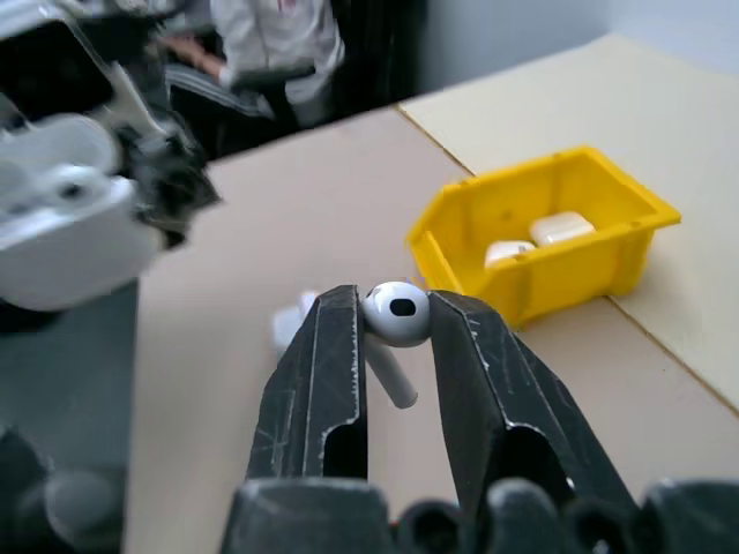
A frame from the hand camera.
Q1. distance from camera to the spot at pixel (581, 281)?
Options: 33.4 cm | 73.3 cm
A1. 33.4 cm

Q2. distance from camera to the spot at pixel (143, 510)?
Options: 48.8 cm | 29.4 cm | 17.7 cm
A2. 29.4 cm

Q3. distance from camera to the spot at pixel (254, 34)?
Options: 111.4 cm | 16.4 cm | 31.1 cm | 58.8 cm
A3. 111.4 cm

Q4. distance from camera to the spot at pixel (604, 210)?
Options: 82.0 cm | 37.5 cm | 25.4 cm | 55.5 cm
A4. 37.5 cm

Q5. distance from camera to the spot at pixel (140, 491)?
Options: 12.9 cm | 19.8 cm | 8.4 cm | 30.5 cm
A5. 30.5 cm

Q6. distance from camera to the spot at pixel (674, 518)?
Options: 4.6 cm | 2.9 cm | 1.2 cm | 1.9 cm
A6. 4.6 cm

